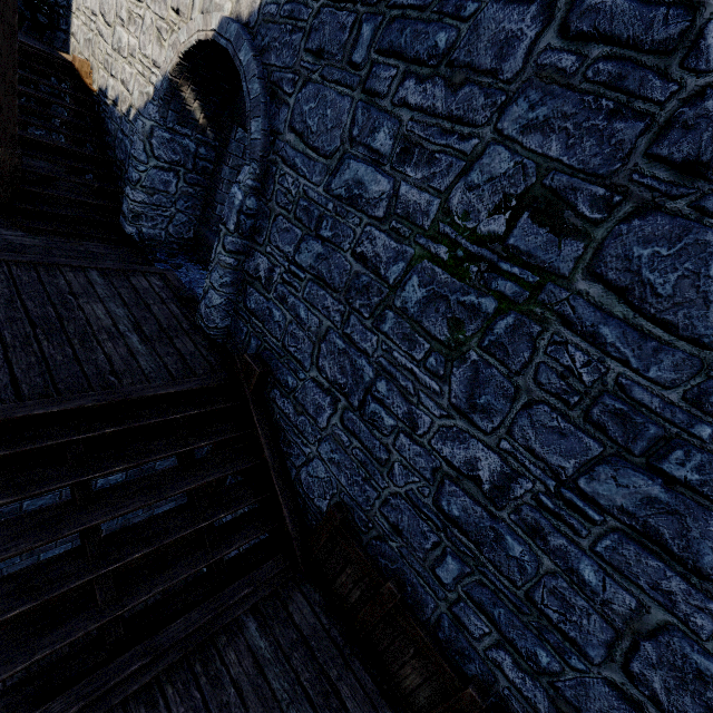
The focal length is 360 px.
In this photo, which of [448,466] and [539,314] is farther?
[448,466]

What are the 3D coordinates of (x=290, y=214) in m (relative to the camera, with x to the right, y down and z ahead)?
(-0.78, -1.68, 4.21)

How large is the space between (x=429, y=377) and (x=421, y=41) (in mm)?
2841

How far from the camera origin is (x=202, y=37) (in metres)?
4.85

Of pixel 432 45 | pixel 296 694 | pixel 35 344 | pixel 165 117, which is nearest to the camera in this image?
pixel 432 45

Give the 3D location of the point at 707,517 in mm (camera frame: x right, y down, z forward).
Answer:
(2101, 962, 2131)

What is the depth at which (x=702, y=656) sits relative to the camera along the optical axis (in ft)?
7.23

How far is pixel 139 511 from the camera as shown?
19.4 feet

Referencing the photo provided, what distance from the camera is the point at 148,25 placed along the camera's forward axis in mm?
5988

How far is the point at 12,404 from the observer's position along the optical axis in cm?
323

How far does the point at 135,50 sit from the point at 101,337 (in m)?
5.64

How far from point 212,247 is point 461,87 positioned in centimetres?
541

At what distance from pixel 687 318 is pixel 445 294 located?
5.13ft

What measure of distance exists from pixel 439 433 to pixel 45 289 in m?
5.36

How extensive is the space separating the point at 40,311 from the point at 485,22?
17.9 feet

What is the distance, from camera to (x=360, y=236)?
3582mm

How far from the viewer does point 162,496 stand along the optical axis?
3.67m

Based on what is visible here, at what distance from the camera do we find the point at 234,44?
4.42m

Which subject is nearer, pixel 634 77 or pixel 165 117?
pixel 634 77

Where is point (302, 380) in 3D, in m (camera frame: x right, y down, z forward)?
(-0.66, 0.29, 4.34)

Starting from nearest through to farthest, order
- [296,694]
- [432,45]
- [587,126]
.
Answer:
[587,126] < [432,45] < [296,694]

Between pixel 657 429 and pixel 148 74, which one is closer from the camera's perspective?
pixel 657 429

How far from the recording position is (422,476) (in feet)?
11.1
